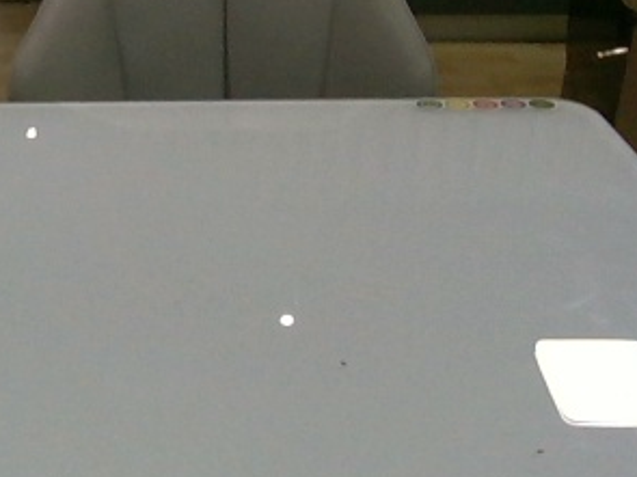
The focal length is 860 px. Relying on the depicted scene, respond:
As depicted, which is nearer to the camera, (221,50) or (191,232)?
(191,232)

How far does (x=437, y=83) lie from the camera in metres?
0.960

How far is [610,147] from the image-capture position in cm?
82.3

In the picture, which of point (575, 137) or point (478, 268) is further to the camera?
point (575, 137)

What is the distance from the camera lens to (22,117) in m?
0.844

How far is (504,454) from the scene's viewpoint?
1.548 ft

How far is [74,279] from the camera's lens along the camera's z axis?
0.595 meters

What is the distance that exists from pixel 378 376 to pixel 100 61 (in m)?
0.574

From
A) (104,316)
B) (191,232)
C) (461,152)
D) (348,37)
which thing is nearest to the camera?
(104,316)

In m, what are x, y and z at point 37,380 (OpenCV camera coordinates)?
(-0.167, 0.085, 0.499)

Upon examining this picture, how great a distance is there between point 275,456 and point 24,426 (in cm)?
14.0

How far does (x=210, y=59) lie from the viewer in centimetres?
96.9

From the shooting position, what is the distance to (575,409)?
508 mm

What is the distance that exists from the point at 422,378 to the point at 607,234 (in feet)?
0.799

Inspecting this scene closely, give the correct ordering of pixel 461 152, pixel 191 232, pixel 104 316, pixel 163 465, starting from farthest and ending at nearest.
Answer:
pixel 461 152 → pixel 191 232 → pixel 104 316 → pixel 163 465

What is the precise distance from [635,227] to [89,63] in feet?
1.895

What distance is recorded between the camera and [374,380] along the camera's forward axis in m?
0.519

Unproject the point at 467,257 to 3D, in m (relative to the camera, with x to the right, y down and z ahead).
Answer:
(0.107, 0.014, 0.646)

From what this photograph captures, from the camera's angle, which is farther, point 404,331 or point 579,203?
point 579,203

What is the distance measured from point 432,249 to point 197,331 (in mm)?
198

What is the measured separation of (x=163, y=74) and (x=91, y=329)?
49.0cm

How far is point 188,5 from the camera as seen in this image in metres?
0.959

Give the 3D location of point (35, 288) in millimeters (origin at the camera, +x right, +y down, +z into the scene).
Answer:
(-198, 35, 584)
